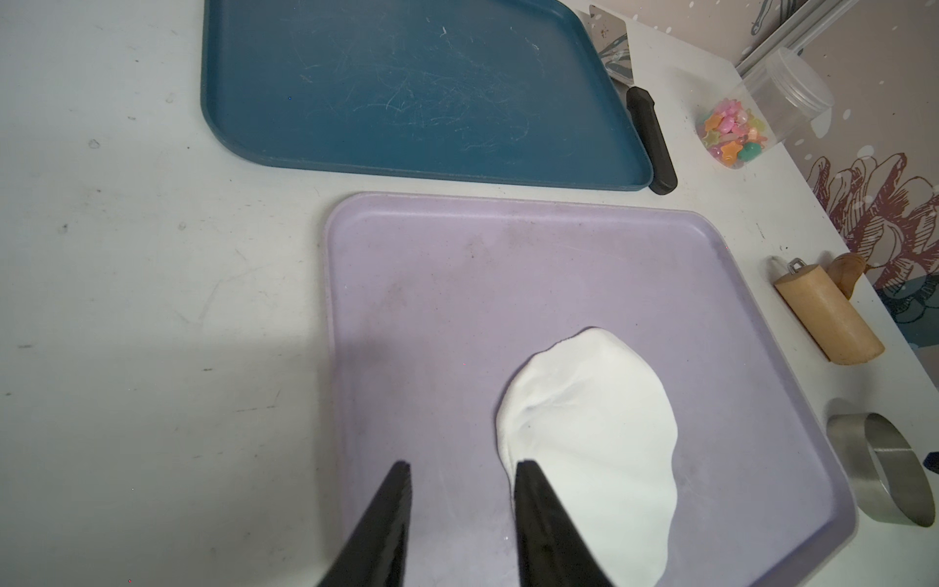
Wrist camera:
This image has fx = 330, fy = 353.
[request] Out of the rolling pin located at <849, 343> and the lilac tray located at <464, 282>, which is farther from where the gripper's fingertips are?
[reply] the rolling pin
[request] Moving the rolling pin toward the dough: is that a move to the left or to the right in this view?
[reply] left
[request] compared to the dough, is the rolling pin closer to or farther from the camera?
[reply] farther
[request] When the lilac tray located at <464, 282> is moved to the dough, is the motion up or down in the image?
[reply] down
